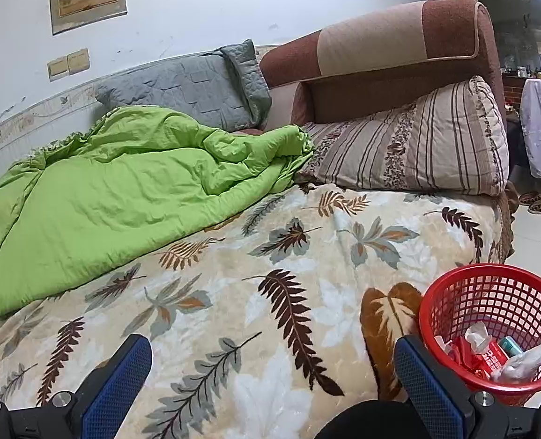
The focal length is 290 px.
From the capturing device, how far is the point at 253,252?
0.538 meters

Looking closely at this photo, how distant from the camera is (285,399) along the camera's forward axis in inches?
9.22

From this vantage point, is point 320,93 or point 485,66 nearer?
point 485,66

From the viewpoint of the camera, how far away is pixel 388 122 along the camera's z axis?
2.582ft

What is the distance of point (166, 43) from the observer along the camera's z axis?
100.5 cm

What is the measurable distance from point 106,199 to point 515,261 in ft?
4.853

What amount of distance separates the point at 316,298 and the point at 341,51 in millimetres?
850

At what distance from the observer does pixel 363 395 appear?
0.239 metres

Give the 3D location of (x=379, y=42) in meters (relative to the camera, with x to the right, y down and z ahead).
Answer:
(0.323, -0.550, 0.712)

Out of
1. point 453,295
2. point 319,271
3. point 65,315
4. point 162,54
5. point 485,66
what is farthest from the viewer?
point 162,54

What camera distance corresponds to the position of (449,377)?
0.068m

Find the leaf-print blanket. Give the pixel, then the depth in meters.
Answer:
[255, 279], 0.441 meters

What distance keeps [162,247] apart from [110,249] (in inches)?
5.29

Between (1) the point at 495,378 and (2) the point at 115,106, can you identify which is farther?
(2) the point at 115,106

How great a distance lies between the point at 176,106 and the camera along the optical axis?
0.951 m

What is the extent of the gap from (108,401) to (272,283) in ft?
1.172

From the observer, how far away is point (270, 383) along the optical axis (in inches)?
9.93

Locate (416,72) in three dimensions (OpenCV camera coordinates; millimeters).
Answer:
(418, -444, 689)
